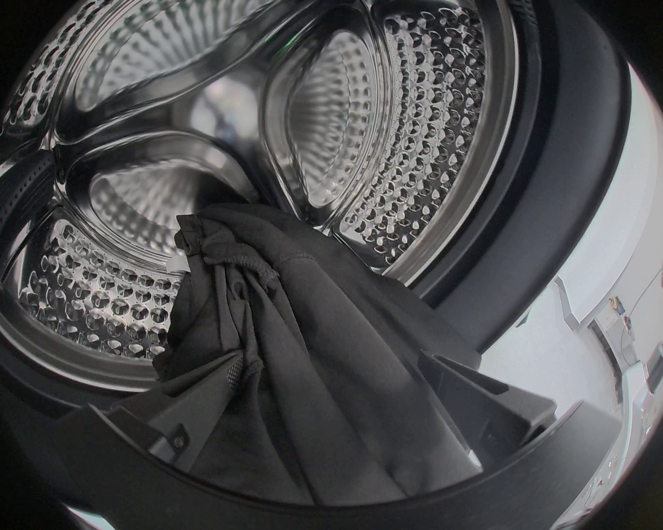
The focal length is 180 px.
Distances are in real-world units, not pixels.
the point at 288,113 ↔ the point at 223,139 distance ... 0.087 m.
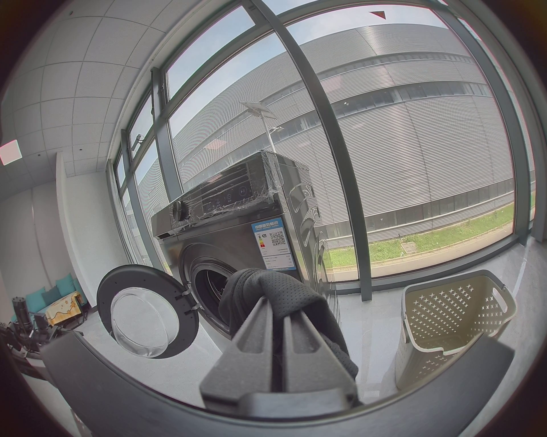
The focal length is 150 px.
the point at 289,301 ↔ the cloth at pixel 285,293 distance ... 0.005 m.
